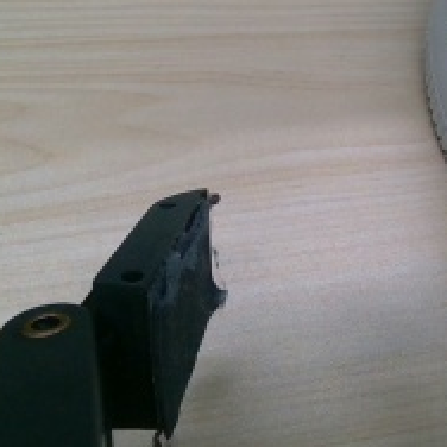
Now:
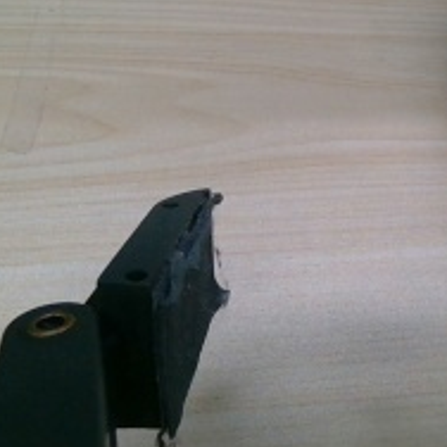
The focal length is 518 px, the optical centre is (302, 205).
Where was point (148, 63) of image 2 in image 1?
[89, 77]
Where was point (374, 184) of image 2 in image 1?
[335, 198]
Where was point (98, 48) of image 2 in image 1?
[34, 64]
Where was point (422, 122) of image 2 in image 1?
[386, 125]
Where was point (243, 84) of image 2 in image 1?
[193, 94]
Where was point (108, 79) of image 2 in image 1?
[44, 99]
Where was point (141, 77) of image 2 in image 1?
[81, 94]
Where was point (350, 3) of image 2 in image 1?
out of view
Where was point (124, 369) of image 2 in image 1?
on the gripper
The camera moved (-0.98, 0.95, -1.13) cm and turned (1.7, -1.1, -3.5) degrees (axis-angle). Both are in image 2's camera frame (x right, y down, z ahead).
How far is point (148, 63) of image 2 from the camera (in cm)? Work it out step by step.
Same point in image 1: (89, 77)
Lens distortion: small
With the camera's turn undone = (89, 77) rotated by (-1.7, 1.1, 3.5) degrees = (110, 82)
Disparity in x = 110 - 148 = -38 px
Pixels from centre = 110 - 302 = -192 px
Depth = (focal length · move right - pixels from centre · move ahead) / disparity = (518 · (-0.98) - (-192) · (-1.13)) / (-38) = (-507.64 - 216.96) / (-38) = -724.6 / (-38) = 19.1 cm
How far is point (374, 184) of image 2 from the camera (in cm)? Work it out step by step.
Same point in image 1: (335, 198)
Lens distortion: small
With the camera's turn undone = (335, 198) rotated by (-1.7, 1.1, 3.5) degrees = (345, 216)
Disparity in y = 216 - 184 = 32 px
Pixels from centre = 216 - 205 = 11 px
Depth = (focal length · move down - pixels from centre · move ahead) / disparity = (518 · 0.95 - 11 · (-1.13)) / 32 = (492.1 - (-12.43)) / 32 = 504.53 / 32 = 15.8 cm
